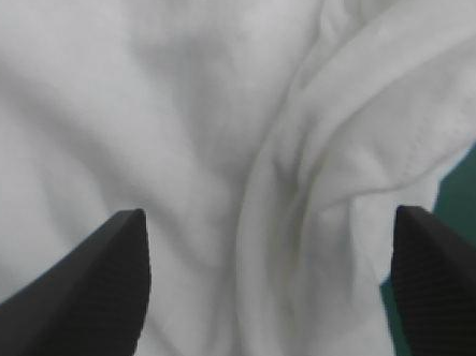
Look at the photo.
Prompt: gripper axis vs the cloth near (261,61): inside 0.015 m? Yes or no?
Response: no

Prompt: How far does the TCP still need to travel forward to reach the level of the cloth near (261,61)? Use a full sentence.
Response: The gripper's remaining advance to be level with the cloth near (261,61) is 5.9 cm.

